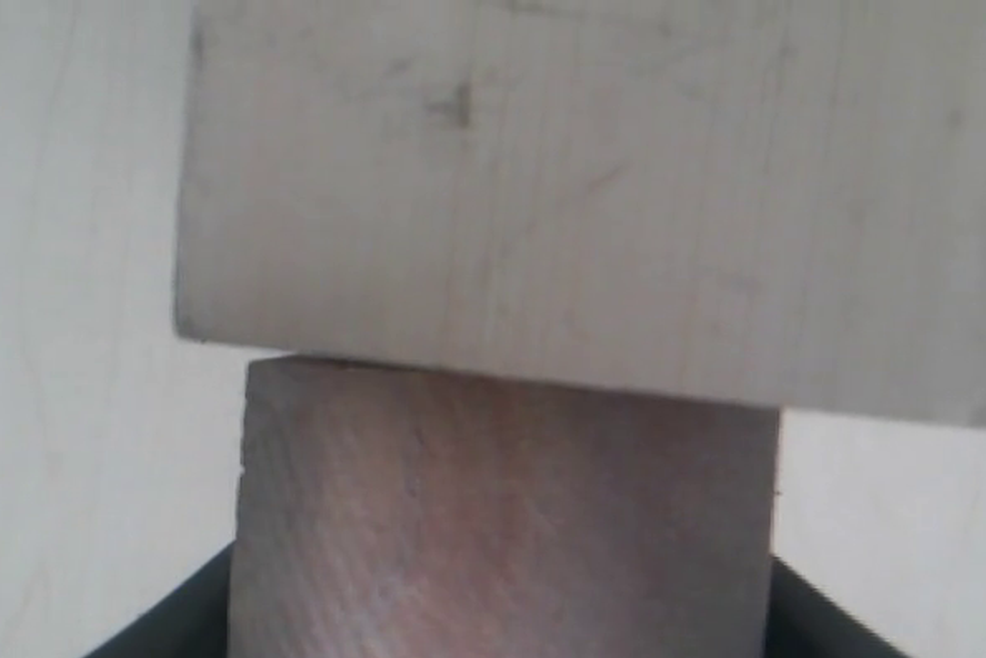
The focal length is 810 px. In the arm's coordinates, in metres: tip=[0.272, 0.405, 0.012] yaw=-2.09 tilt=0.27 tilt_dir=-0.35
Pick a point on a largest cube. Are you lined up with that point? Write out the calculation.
Largest cube: pixel (592, 183)
Where the gripper would land: (486, 580)
Error right in the picture ≈ 0.011 m
Error up in the picture ≈ 0.052 m
Picture right, in the arm's axes = (cos(yaw), sin(yaw)) = (cos(-2.09), sin(-2.09)) = (-0.496, -0.868)
Picture up, in the arm's axes = (-sin(yaw), cos(yaw)) = (0.868, -0.496)
Move = error right × picture right + error up × picture up = 0.011 × (-0.496, -0.868) + 0.052 × (0.868, -0.496) = (0.040, -0.035) m
Goal = tip + move = (0.272, 0.405) + (0.040, -0.035) = (0.312, 0.370) m
Distance to move = √(0.040² + (-0.035)²) = 0.053 m
Lined up (within 0.02 m)? 0.053 ≥ 0.02, so no
